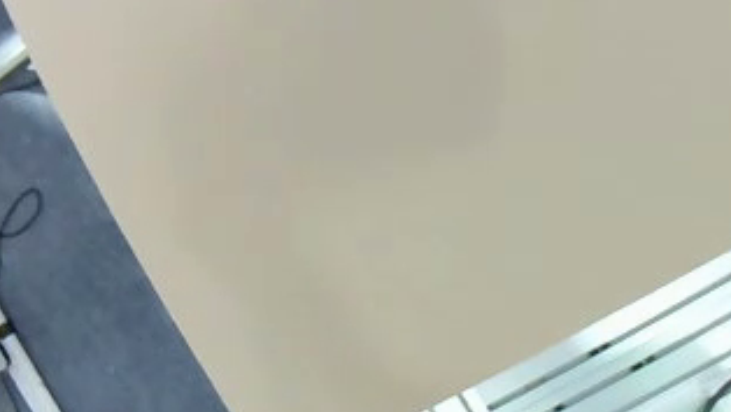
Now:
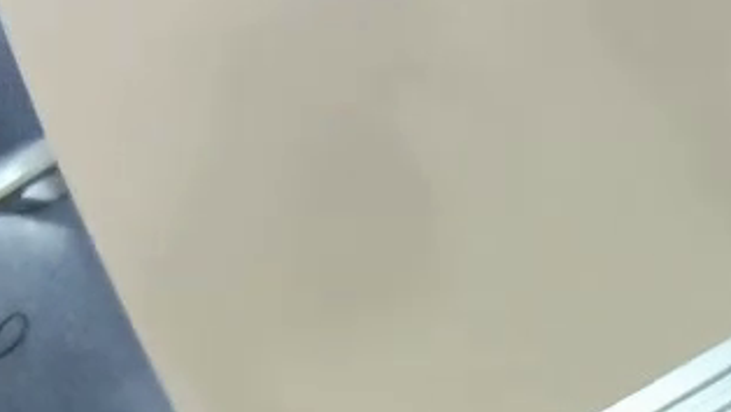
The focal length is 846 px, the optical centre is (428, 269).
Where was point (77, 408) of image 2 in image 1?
[98, 282]
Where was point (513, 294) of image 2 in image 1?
[535, 175]
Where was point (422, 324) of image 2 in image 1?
[434, 211]
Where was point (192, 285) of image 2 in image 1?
[178, 175]
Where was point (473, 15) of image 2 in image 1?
out of view
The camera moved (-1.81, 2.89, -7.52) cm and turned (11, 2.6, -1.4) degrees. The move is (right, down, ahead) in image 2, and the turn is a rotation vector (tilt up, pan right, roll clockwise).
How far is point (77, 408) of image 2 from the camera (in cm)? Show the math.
Match in image 1: (98, 282)
Lens distortion: too large to triangulate
Estimated depth ~ 161.6 cm
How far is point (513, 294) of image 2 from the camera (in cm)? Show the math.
Match in image 1: (535, 175)
Lens distortion: small
Corrected for the turn = (535, 175) rotated by (-11, -2.6, 1.4) degrees = (496, 340)
Disparity in y = 340 - 294 = 46 px
Pixels from centre = 340 - 269 = 71 px
Depth = (focal length * move down - pixels from centre * move ahead) / disparity = (846 * 2.89 - 71 * (-7.52)) / 46 = (2444.94 - (-533.92)) / 46 = 2978.86 / 46 = 64.8 cm
